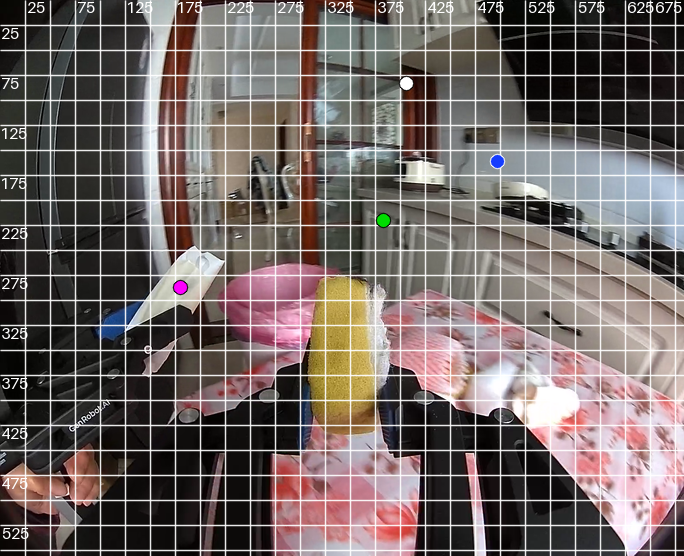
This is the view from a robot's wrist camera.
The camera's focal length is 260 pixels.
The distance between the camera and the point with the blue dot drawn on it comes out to 111 cm.
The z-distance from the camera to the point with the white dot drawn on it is 133 cm.
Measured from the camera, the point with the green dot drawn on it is 124 cm away.
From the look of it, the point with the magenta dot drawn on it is 14 cm from the camera.
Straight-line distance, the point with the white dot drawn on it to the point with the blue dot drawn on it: 80 cm.
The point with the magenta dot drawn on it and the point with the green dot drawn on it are 117 cm apart.
